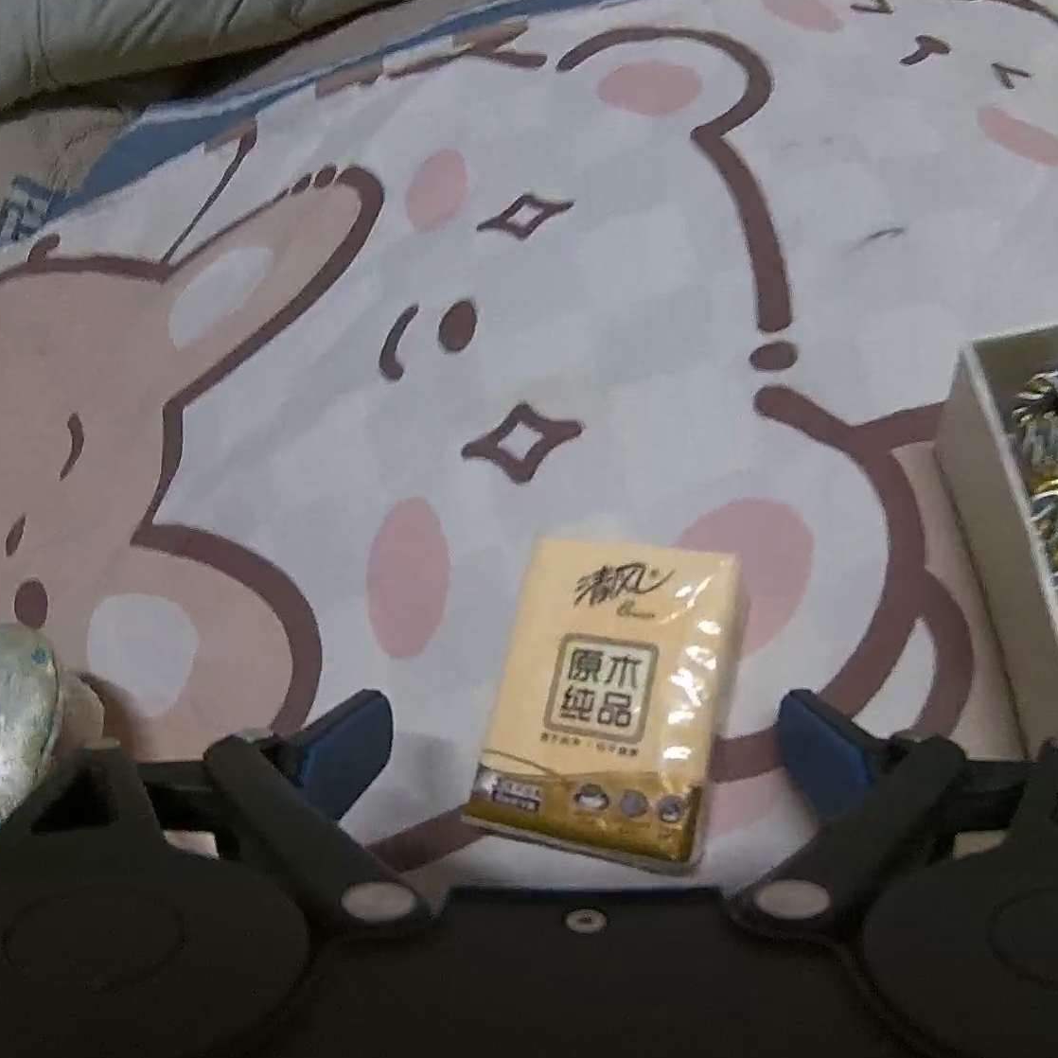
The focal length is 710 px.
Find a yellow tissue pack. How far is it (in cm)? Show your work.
Pixel: (621, 661)
Edge pixels: (578, 849), (639, 544)
Apparent size = √((639 - 578)² + (849 - 544)²) = 311 px
Physical size ≈ 7.2 cm
Depth = focal length × physical size / apparent size = 710 × 7.2 / 311 = 16.4 cm
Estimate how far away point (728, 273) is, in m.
0.223
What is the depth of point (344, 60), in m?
0.370
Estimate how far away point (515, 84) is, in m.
0.284
